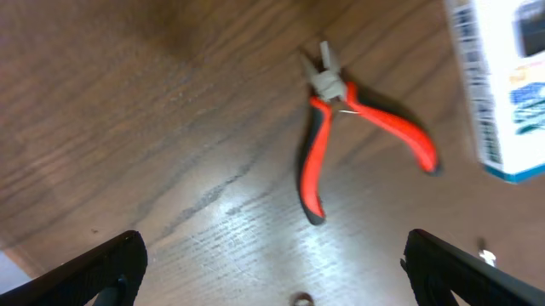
Prompt: Break down the path from the hand to the pliers at pixel [334, 90] into its three gripper-frame parts. (Unit: millimeters)
Response: Right by 34 millimeters, up by 39 millimeters, forward by 78 millimeters

Prompt: The screwdriver box at pixel [496, 25] is the target. How far do I shift sideways and vertically to align? (Unit: millimeters)
Response: Right by 108 millimeters, up by 72 millimeters

Prompt: Would moving the gripper 50 millimeters in its pointing direction leave it still before the screwdriver box at pixel [496, 25]?
Response: Yes

